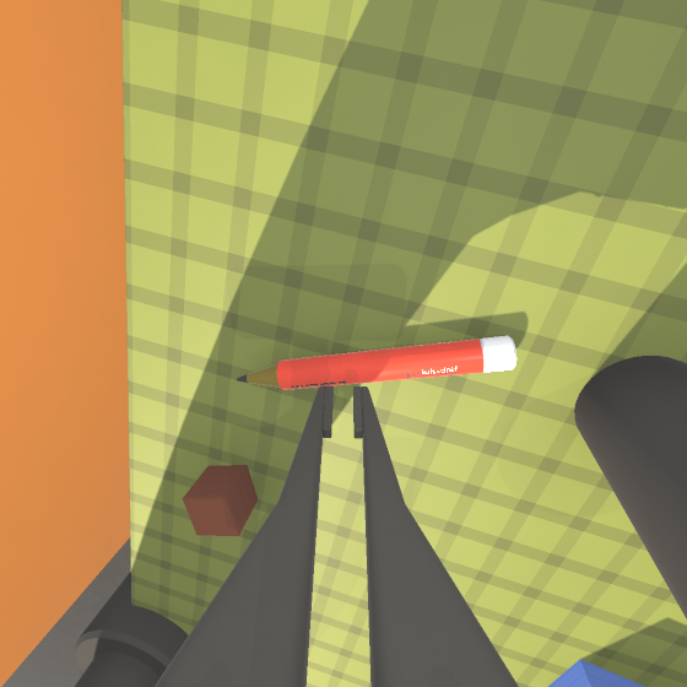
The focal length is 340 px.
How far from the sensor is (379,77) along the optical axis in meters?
0.11

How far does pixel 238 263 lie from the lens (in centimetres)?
14.5

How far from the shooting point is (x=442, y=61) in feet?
0.36

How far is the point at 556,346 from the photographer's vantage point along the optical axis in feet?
0.44

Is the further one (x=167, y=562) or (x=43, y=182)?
(x=43, y=182)

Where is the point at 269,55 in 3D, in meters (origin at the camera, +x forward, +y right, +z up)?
(0.117, -0.026, 0.100)

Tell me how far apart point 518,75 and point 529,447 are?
14.2 centimetres

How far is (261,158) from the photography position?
0.13 meters

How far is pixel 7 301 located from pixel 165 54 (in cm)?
40.3

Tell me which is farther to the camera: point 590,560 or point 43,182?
point 43,182

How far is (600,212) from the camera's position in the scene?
0.384 feet

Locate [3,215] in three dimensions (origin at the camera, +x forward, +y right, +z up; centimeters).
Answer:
(34.9, -35.1, 13.2)

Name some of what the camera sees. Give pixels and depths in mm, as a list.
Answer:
- marker [390,364]: 135 mm
- block [221,501]: 162 mm

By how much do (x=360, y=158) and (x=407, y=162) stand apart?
0.02m

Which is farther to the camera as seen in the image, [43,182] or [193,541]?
[43,182]

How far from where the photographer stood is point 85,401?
0.52m

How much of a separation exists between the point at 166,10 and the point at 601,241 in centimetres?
17.3

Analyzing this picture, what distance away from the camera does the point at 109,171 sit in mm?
456
